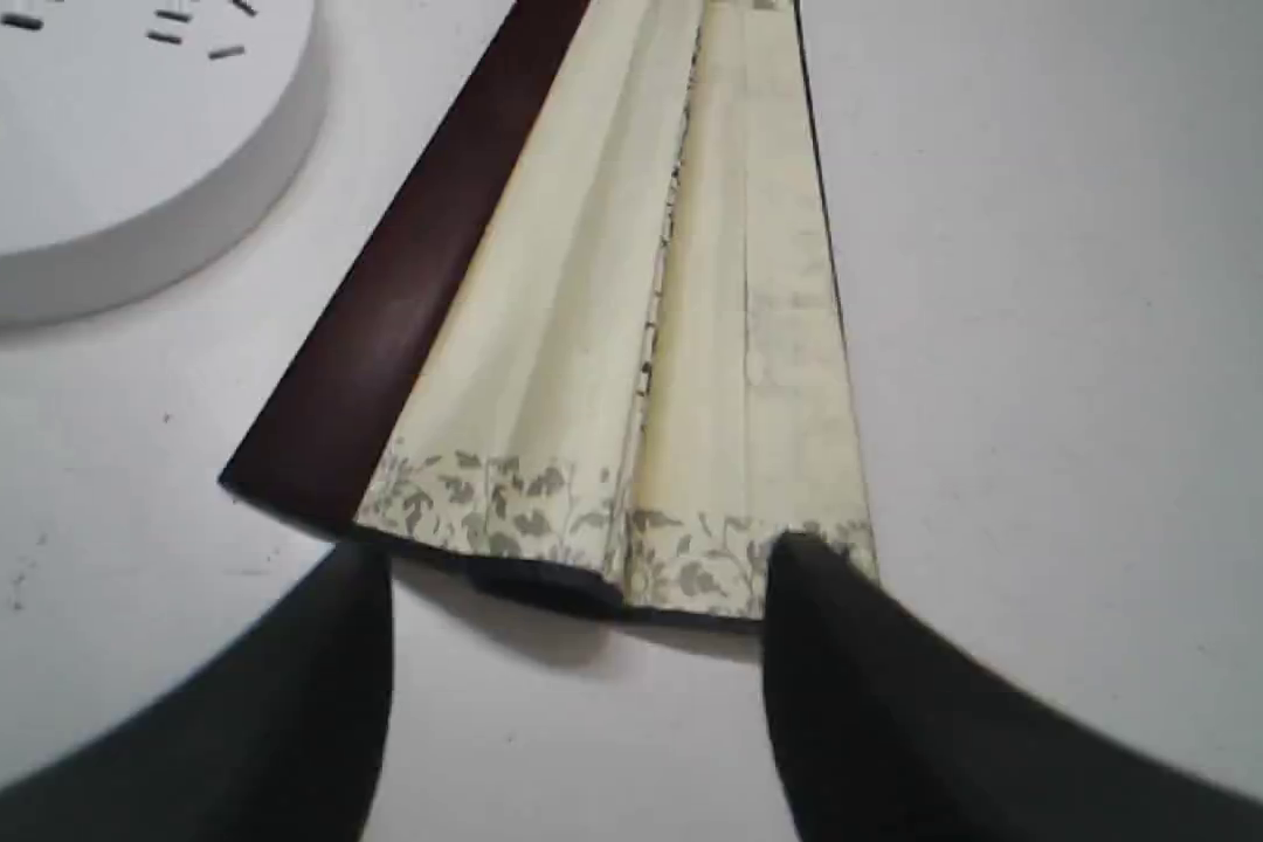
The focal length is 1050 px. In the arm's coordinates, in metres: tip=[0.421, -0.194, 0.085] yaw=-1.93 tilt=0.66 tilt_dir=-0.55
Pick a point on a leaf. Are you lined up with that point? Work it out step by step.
Leaf: at (503, 545)
Going straight down, the gripper lands at: (493, 650)
Offset right in the image ≈ 0.000 m
Offset up in the image ≈ 0.020 m
Image right, in the arm's axes = (cos(yaw), sin(yaw)) = (cos(-1.93), sin(-1.93)) = (-0.352, -0.936)
Image up, in the arm's axes = (-sin(yaw), cos(yaw)) = (0.936, -0.352)
Move = offset right * image right + offset up * image up = 0.000 * (-0.352, -0.936) + 0.020 * (0.936, -0.352) = (0.019, -0.007) m
New position = tip + move = (0.421, -0.194) + (0.019, -0.007) = (0.440, -0.201) m
Length of the move = sqrt(0.019^2 + (-0.007)^2) = 0.02025 m
Lined up (within 0.02 m)? 0.02025 >= 0.02, so no
